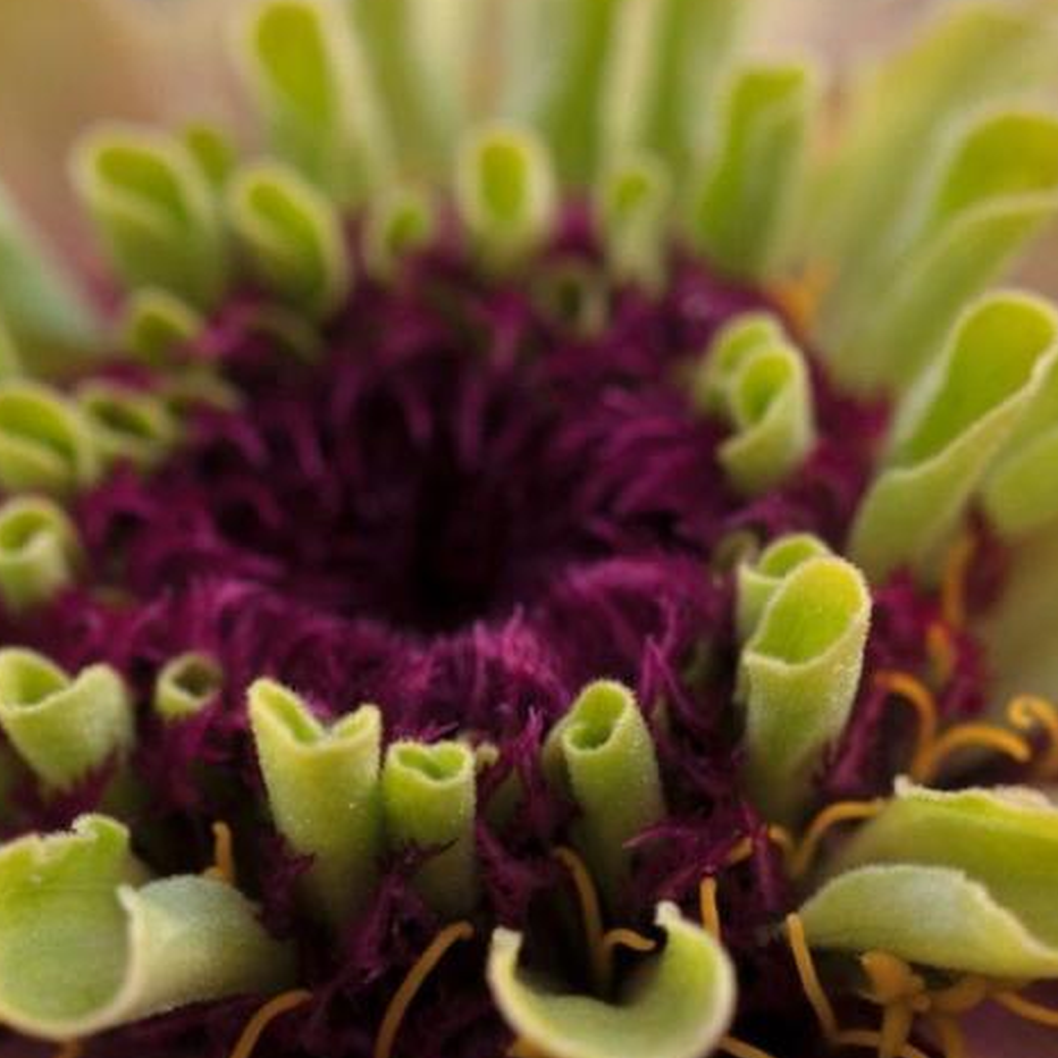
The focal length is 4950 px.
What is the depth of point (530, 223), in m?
0.15
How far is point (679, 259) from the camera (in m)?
0.15
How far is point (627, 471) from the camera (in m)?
0.14
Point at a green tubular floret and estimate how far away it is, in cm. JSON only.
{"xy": [98, 936], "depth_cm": 13.0}
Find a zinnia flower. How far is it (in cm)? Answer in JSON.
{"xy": [502, 950], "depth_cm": 12.6}
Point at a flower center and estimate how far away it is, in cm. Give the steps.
Position in the image: (437, 498)
Edge pixels: (14, 634), (868, 423)
Apparent span = √((868 − 14)² + (634 − 423)²) = 880 px
Real span ≈ 2.6 cm
Depth = focal length × real span / apparent span = 4950 × 2.6 / 880 = 14.6 cm
